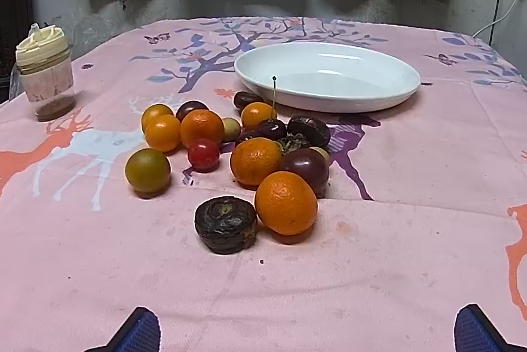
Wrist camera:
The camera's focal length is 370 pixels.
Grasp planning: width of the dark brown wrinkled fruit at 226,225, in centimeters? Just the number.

4.4

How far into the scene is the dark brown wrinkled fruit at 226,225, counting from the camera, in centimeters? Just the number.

24.0

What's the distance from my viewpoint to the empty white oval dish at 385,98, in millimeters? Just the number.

398

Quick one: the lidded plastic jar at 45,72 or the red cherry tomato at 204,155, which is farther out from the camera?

lidded plastic jar

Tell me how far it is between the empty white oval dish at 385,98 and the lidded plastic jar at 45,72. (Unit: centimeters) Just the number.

44.3

